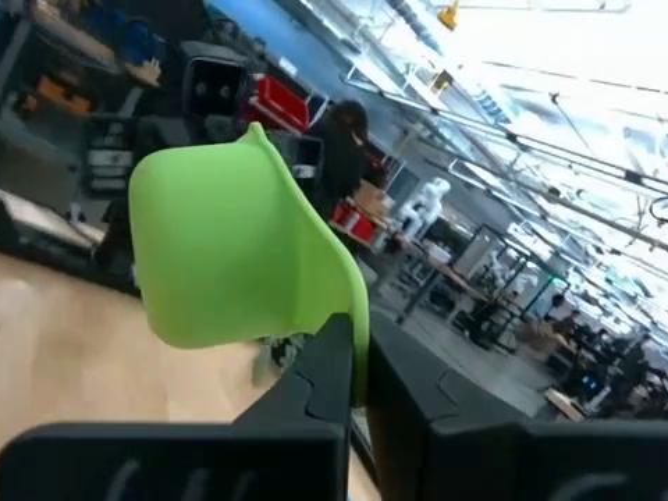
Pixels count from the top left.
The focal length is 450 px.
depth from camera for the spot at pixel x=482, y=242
About 5267 mm
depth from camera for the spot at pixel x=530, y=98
About 4868 mm
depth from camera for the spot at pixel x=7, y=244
About 533 mm
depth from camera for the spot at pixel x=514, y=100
About 5027 mm
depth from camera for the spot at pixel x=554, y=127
About 4962 mm
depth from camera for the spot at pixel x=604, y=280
About 4911 mm
